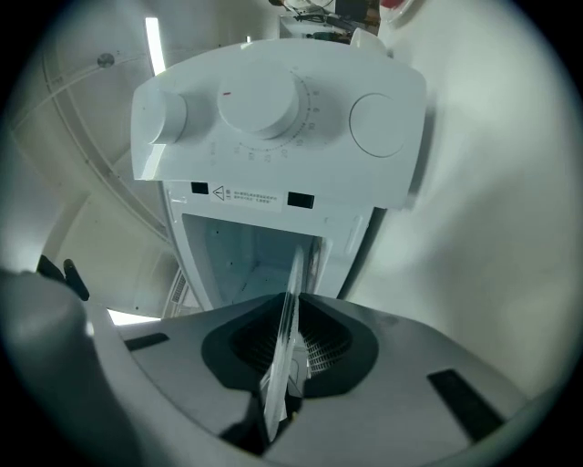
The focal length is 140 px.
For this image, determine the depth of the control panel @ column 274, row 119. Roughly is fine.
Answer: 5 centimetres, roughly.
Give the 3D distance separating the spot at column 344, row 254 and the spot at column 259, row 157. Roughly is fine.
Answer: Somewhere around 11 centimetres.
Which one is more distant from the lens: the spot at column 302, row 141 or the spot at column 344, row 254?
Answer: The spot at column 344, row 254 is the more distant one.
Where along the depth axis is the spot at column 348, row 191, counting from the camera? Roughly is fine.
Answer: Somewhere near 8 centimetres.
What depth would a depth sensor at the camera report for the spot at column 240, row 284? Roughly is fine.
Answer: Depth: 36 centimetres.
